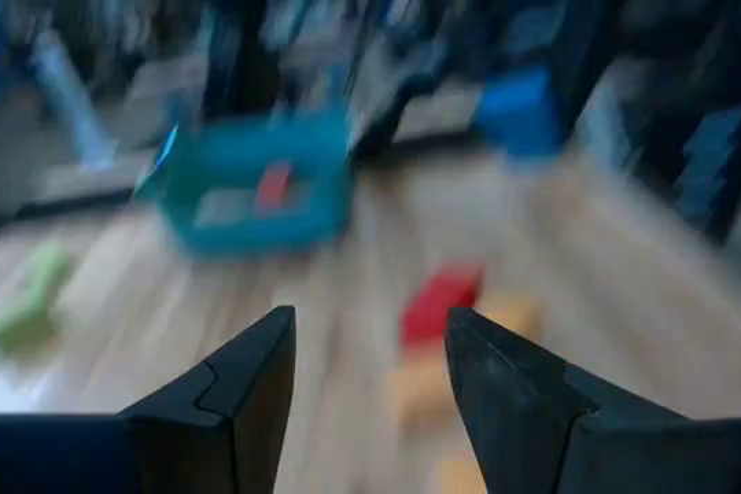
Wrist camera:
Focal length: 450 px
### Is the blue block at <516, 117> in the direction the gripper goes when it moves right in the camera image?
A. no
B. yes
B. yes

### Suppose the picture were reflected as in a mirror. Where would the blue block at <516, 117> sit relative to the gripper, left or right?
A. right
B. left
B. left

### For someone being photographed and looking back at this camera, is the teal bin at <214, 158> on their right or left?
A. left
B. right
B. right

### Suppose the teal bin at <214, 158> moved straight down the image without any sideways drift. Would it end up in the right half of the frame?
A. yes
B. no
B. no

